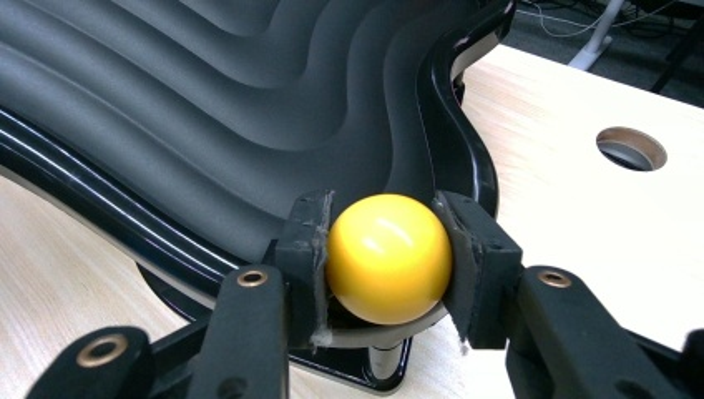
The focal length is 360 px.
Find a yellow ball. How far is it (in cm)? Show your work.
Position in the image: (389, 250)
Edge pixels: (388, 195), (388, 323)
Span in pixels = 323 - 195 = 128 px
True span: about 3.1 cm
Depth = focal length * true span / span in pixels = 360 * 3.1 / 128 = 8.7 cm
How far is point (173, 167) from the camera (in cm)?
11.3
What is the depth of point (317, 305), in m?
0.078
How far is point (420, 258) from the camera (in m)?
0.083
